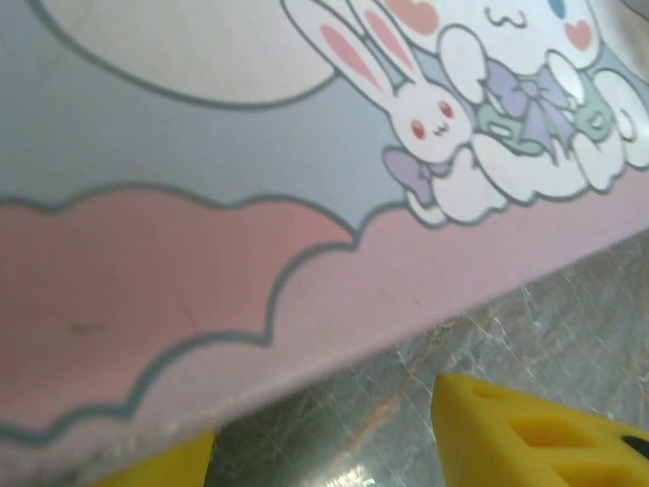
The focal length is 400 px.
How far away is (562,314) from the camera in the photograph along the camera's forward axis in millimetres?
178

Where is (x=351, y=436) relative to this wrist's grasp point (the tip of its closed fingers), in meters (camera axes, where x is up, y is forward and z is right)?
(-0.022, 0.023, 0.008)

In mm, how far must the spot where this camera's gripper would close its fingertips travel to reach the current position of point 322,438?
28

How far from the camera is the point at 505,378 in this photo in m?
0.152

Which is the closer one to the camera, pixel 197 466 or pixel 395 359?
pixel 197 466

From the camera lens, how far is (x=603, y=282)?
7.85 inches

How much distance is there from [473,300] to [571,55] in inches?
2.20

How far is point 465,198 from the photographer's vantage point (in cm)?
5.0

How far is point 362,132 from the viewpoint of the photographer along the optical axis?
1.74 inches

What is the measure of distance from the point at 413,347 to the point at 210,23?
119 mm

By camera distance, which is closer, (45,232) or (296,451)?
(45,232)

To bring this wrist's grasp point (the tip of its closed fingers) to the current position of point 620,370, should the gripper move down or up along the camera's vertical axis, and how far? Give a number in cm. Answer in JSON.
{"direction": "down", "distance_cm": 2.6}

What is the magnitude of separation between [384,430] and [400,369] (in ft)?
0.063

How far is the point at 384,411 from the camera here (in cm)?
12.4

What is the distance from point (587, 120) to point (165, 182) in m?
0.073

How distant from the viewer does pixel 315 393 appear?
0.114 meters

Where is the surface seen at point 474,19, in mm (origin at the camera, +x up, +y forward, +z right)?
(34, 60, 23)

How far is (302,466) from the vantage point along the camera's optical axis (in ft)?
0.354

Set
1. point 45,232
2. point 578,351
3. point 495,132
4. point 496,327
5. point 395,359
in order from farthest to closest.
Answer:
point 578,351, point 496,327, point 395,359, point 495,132, point 45,232

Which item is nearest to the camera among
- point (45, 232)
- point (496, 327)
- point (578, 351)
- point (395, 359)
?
point (45, 232)

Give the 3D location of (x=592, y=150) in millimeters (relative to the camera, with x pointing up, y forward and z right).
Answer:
(16, 69, 47)

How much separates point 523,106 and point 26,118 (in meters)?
0.063

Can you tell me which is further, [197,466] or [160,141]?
[197,466]

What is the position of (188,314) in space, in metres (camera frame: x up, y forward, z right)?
(-0.006, 0.033, -0.011)

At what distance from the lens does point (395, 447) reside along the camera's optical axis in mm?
123

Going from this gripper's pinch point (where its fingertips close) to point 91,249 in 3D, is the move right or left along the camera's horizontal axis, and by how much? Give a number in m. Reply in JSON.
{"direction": "left", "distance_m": 0.019}
